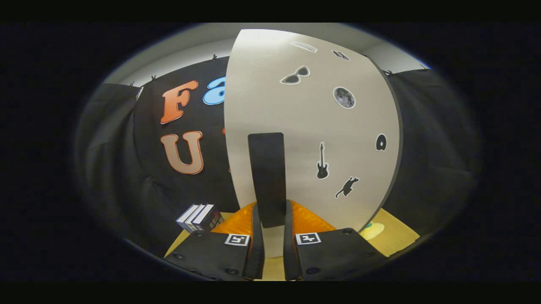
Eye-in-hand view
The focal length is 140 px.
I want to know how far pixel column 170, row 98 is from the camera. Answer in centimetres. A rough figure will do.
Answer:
~66 centimetres
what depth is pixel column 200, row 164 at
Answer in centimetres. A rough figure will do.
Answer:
~79 centimetres
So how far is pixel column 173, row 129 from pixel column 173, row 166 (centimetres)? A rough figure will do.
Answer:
~29 centimetres
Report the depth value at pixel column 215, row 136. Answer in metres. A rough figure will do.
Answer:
~0.75 metres
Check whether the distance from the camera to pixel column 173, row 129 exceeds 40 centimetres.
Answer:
yes
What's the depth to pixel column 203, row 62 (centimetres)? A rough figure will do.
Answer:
~62 centimetres
